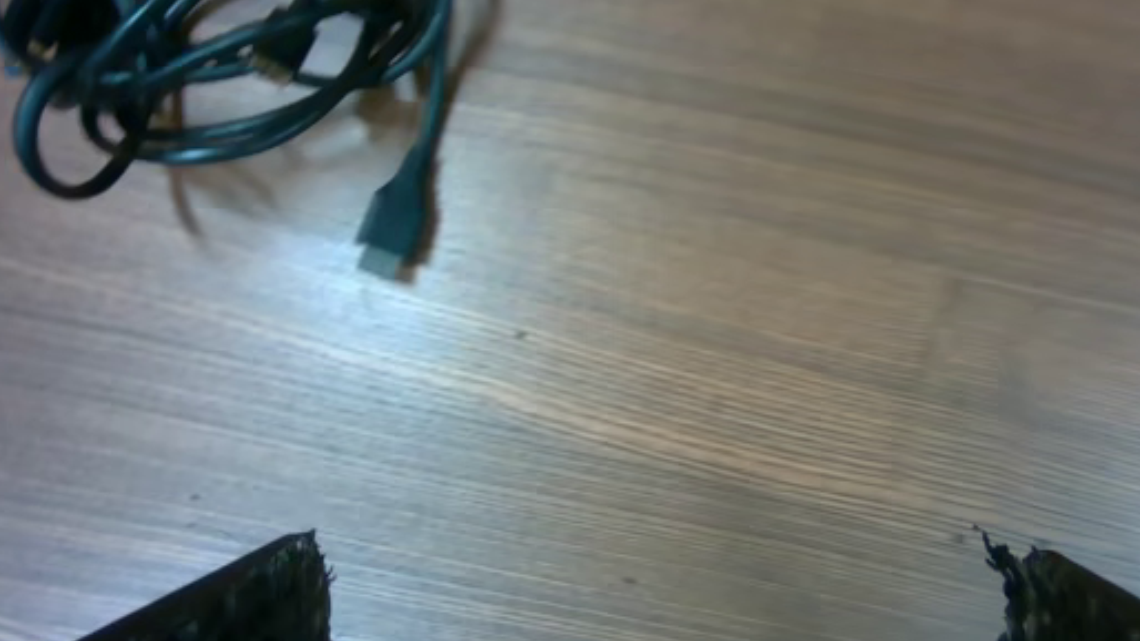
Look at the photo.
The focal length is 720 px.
Q: What's the minimum gripper opening that fits around the plug at pixel column 400, row 209?
A: 0.8 in
Q: how long is the thing, the plug at pixel column 400, row 209
A: 2.0 in
Q: What's the camera depth reading for the plug at pixel column 400, row 209?
A: 10.6 in
